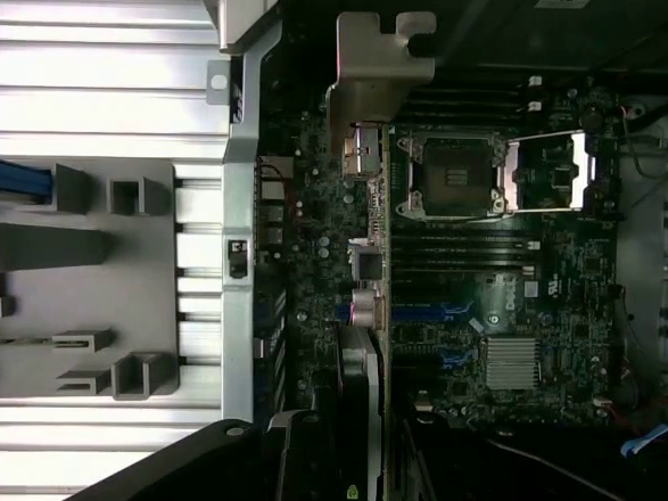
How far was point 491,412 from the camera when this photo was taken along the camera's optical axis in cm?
38.8

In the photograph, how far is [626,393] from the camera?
0.391 m

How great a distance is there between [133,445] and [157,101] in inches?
12.19

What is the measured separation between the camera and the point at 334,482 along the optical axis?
3.15 inches

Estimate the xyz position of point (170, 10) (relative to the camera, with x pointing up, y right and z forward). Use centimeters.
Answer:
(21.2, -14.5, 39.4)

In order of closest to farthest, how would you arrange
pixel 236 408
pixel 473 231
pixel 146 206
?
pixel 236 408 → pixel 146 206 → pixel 473 231

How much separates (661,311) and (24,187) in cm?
54.1

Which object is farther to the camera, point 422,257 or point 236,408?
point 422,257

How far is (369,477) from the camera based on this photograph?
12.8 cm

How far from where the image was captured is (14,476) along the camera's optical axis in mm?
400

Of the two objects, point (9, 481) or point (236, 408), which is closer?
point (236, 408)

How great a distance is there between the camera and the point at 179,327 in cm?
40.1

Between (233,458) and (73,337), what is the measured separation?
1.110 ft

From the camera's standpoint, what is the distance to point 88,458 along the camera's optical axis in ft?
1.315

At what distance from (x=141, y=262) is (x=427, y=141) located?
0.885ft

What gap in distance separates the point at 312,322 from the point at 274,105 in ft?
0.607

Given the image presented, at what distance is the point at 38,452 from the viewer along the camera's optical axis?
0.400m

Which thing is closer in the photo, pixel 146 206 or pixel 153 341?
pixel 146 206

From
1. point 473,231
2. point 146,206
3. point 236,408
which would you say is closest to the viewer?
point 236,408

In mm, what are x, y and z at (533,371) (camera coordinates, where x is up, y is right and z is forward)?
(-104, 171, 383)

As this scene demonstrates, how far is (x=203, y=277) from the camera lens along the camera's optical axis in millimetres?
399

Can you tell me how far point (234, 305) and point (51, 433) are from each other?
298 millimetres

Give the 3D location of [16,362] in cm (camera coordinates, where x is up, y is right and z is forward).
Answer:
(-9.9, -28.2, 39.3)
